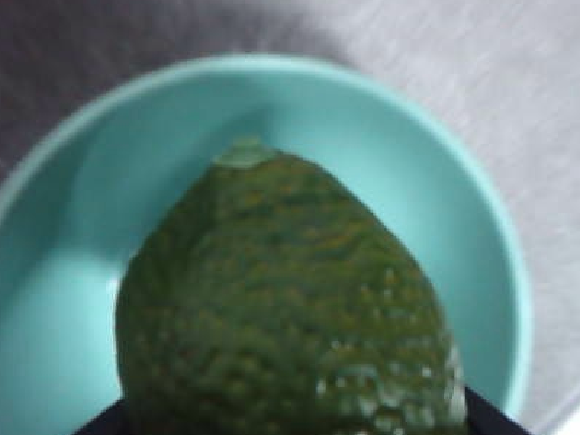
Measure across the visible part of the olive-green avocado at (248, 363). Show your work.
True span ≈ 4.7 cm
Edge pixels: (118, 363), (458, 363)
Span in the image = 458 − 118 = 340 px
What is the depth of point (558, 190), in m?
0.211
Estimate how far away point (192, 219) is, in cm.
9.1
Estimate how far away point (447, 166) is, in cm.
14.7
